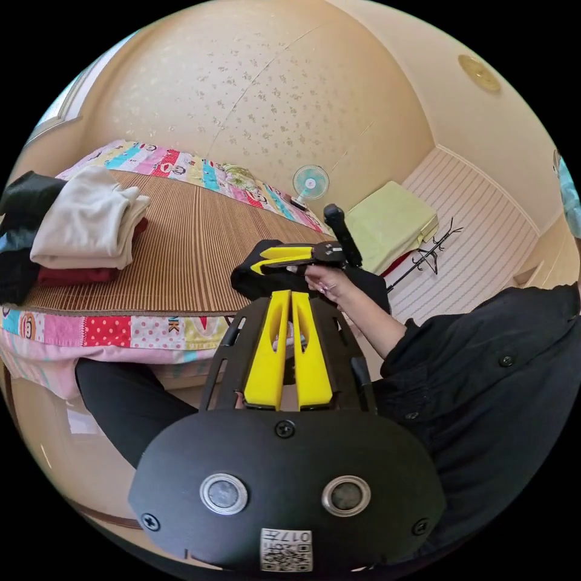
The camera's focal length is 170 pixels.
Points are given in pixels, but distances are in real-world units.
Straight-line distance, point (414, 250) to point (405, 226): 14 inches.
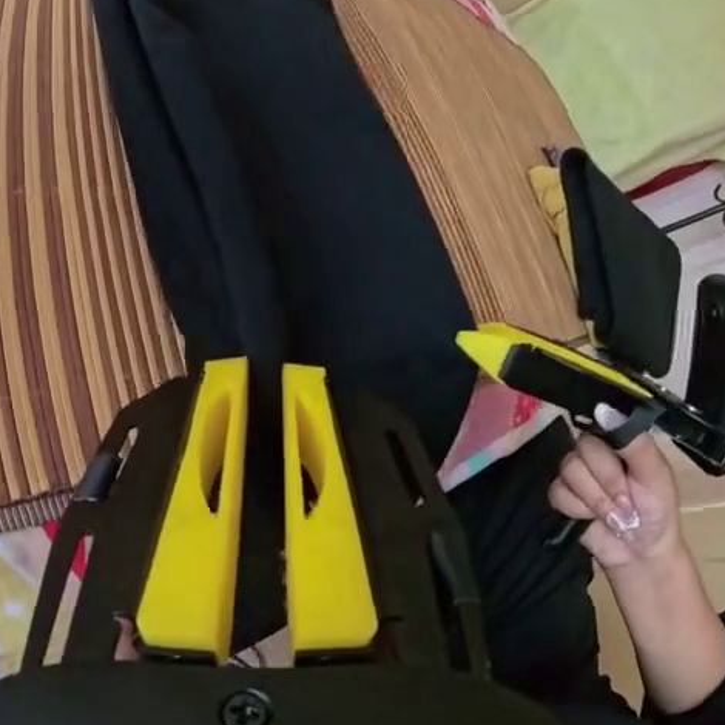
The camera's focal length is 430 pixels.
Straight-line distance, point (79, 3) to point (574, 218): 26 inches.
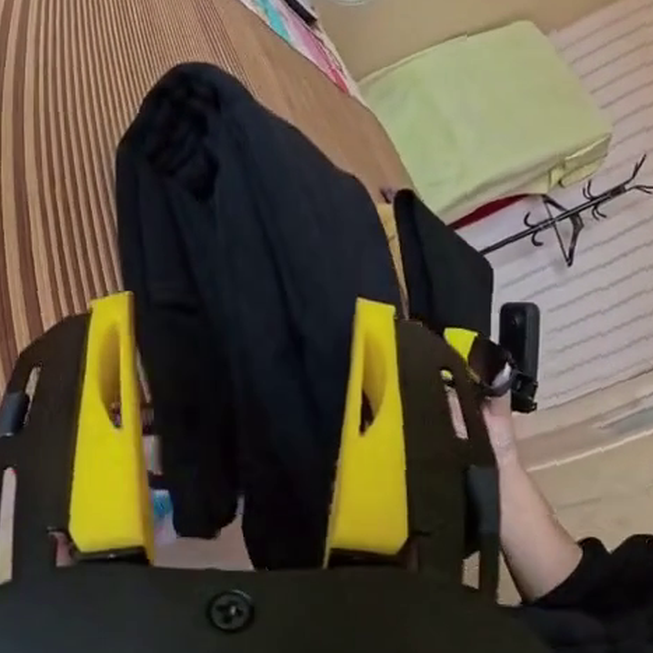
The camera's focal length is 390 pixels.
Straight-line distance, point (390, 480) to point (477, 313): 30 inches.
